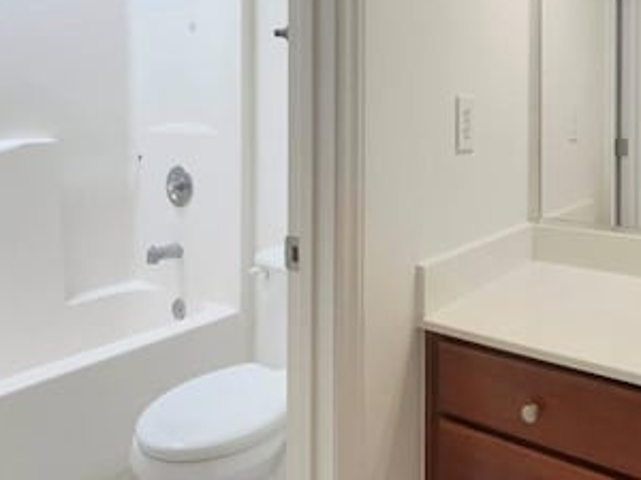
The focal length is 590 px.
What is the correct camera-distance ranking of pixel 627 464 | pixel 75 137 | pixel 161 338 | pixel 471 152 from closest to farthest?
pixel 627 464 < pixel 471 152 < pixel 161 338 < pixel 75 137

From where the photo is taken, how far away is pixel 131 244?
2783 millimetres

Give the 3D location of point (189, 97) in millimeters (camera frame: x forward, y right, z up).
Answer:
(2415, -504, 585)

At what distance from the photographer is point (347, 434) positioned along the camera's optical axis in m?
1.10

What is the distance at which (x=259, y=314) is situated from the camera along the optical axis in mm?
2382

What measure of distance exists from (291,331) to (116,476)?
4.24 ft

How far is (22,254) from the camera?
8.12 feet

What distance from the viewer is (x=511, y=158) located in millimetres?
1458

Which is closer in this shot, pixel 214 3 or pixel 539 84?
pixel 539 84

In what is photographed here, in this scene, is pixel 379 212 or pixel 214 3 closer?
pixel 379 212

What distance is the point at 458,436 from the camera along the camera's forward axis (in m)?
1.20

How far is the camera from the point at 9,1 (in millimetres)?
2313

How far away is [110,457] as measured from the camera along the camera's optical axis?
2107mm

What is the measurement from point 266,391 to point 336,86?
1.06 metres

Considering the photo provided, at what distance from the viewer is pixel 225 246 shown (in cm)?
237

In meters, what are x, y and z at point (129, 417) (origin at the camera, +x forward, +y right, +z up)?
(2.13, -0.57, -0.53)

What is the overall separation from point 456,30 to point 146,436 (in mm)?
1221

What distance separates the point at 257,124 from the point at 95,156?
31.9 inches

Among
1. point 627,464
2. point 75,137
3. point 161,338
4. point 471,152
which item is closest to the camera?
point 627,464

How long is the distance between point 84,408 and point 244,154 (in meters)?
0.92

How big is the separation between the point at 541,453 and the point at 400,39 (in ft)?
2.58

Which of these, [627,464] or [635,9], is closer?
[627,464]

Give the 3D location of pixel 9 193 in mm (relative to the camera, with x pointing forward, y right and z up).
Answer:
(2410, -1108, 204)
